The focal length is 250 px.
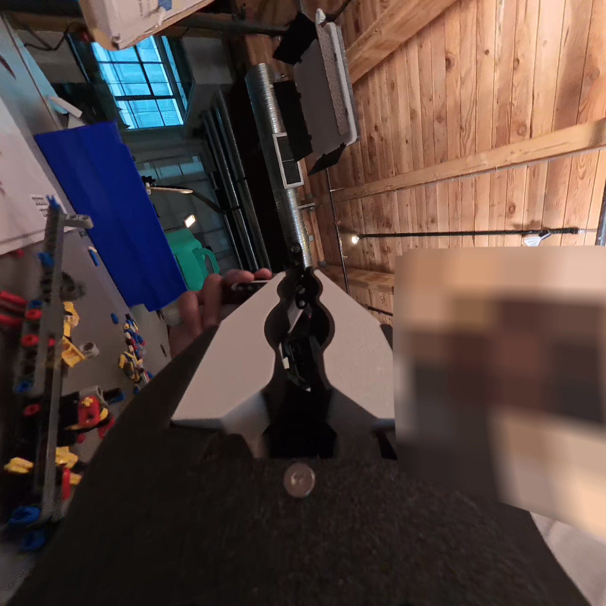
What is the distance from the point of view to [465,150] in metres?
2.33

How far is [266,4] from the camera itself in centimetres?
349.7

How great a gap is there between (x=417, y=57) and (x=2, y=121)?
3294 mm

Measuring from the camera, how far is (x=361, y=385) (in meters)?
0.07

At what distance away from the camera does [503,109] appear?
6.573ft

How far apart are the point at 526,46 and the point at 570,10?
0.23m

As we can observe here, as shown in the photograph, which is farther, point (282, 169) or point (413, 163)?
point (282, 169)

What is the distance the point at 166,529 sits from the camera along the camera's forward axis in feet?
0.14

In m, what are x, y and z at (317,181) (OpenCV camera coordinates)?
(0.243, -2.062, 4.297)

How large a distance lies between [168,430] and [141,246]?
45.8 cm

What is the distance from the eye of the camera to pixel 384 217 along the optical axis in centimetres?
341.5

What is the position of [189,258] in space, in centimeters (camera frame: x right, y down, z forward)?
(-58.8, -23.0, 132.1)

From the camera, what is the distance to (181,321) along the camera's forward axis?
0.875 feet

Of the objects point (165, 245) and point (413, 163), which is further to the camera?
point (413, 163)

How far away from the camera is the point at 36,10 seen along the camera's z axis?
1.553ft

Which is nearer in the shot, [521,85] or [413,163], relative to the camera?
[521,85]

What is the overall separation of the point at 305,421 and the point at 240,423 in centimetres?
19.5

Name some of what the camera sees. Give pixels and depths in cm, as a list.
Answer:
- long grey lego assembly [49, 328]: 13.8 cm
- black beam [300, 289]: 13.6 cm
